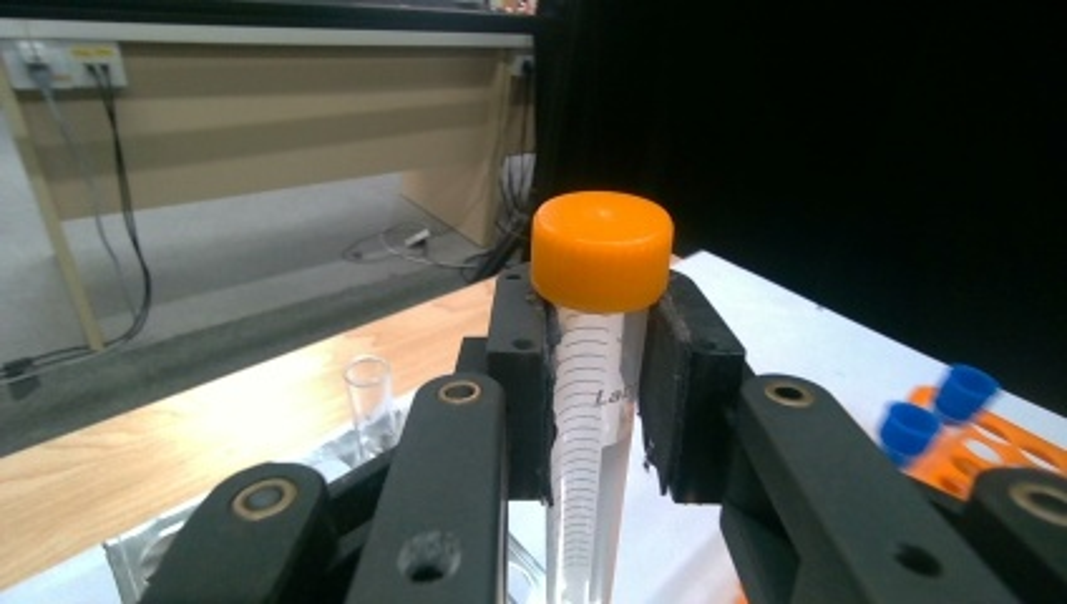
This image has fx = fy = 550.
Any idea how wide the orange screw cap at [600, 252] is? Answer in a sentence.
In reality, the orange screw cap at [600, 252] is 2.3 cm wide.
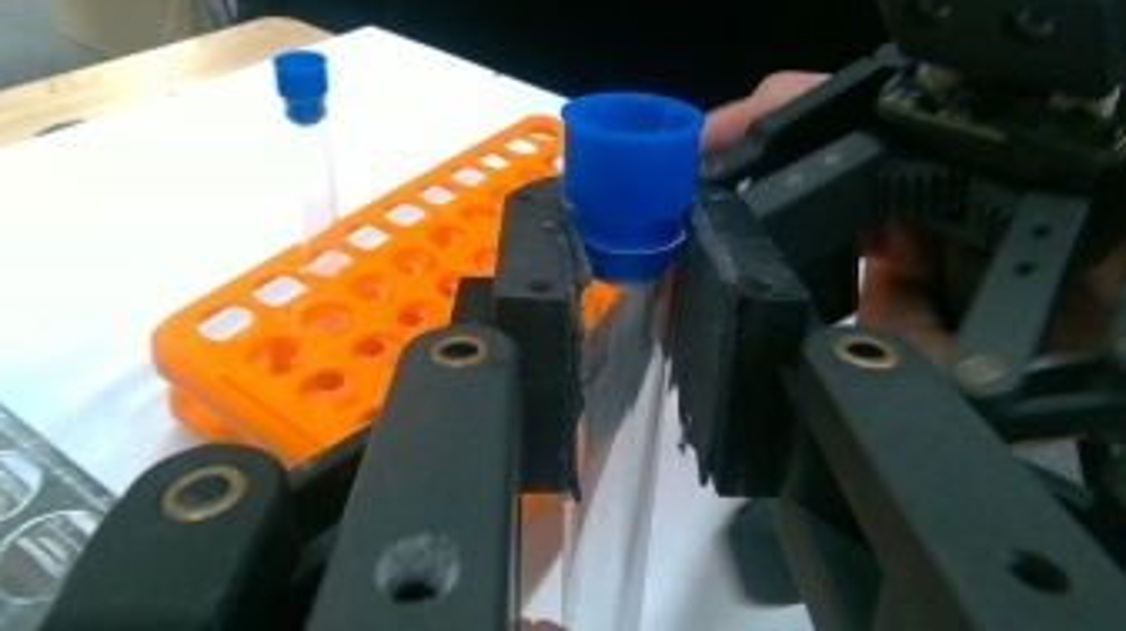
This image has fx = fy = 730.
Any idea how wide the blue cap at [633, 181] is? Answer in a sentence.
In reality, the blue cap at [633, 181] is 1.7 cm wide.
